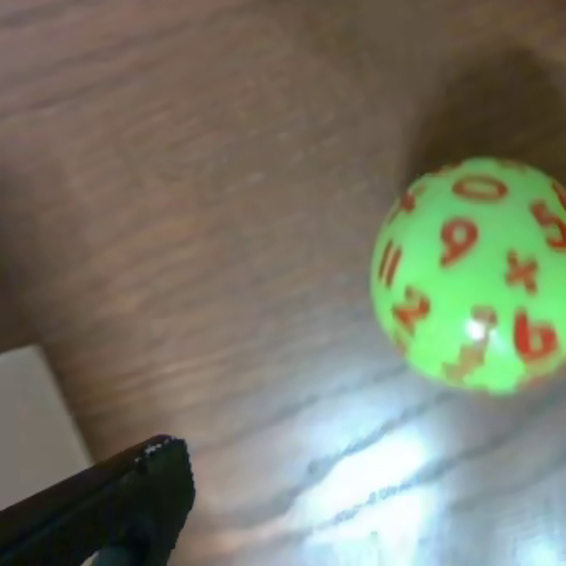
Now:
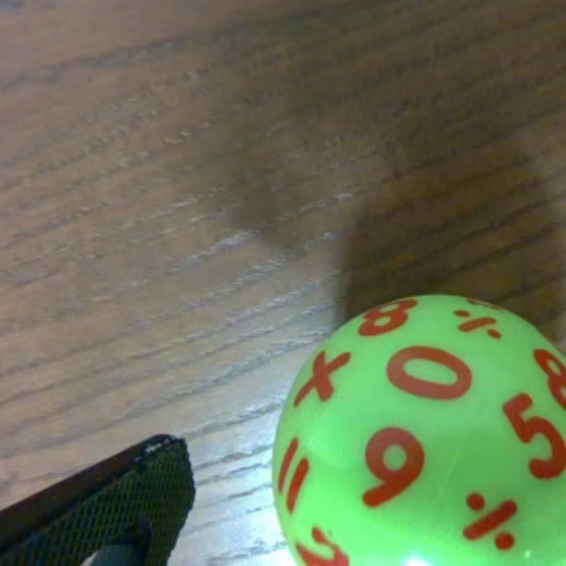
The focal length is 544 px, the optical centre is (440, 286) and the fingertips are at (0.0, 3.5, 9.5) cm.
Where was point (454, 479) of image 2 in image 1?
[498, 246]
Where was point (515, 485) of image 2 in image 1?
[536, 251]
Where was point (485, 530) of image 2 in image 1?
[518, 276]
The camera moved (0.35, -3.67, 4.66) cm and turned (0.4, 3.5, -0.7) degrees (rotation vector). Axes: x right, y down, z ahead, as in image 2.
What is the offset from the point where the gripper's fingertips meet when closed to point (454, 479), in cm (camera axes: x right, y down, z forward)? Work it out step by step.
Same point in image 1: (498, 246)
Lens distortion: small
Corrected for the turn = (498, 246) rotated by (-0.4, -3.5, 0.7) degrees = (465, 250)
Disparity in y = 250 - 479 = -229 px
Pixels from centre = 250 - 286 = -36 px
Depth = (focal length * move down - pixels from centre * move ahead) / disparity = (544 * (-3.67) - (-36) * 4.66) / (-229) = (-1996.48 - (-167.76)) / (-229) = -1828.72 / (-229) = 8.0 cm
Right of the camera = (x - centre x) * depth / focal length = (454 - 440) * 8.0 / 544 = 0.2 cm
Down from the camera = (y - centre y) * depth / focal length = (479 - 286) * 8.0 / 544 = 2.8 cm
Offset = (right, down, depth) - fingertips = (0.2, 2.8, 8.0) - (0.0, 3.5, 9.5) = (0.2, -0.7, -1.5) cm
Between the fingers? maybe
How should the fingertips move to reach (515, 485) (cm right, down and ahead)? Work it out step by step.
Same point in image 1: (536, 251)
Lens distortion: small
Corrected for the turn = (536, 251) rotated by (-0.4, -3.5, 0.7) degrees = (502, 256)
Disparity in y = 256 - 485 = -229 px
Pixels from centre = 256 - 286 = -30 px
Depth = (focal length * move down - pixels from centre * move ahead) / disparity = (544 * (-3.67) - (-30) * 4.66) / (-229) = (-1996.48 - (-139.8)) / (-229) = -1856.68 / (-229) = 8.1 cm
Right of the camera = (x - centre x) * depth / focal length = (515 - 440) * 8.1 / 544 = 1.1 cm
Down from the camera = (y - centre y) * depth / focal length = (485 - 286) * 8.1 / 544 = 3.0 cm
Offset = (right, down, depth) - fingertips = (1.1, 3.0, 8.1) - (0.0, 3.5, 9.5) = (1.1, -0.5, -1.4) cm
Between the fingers? maybe
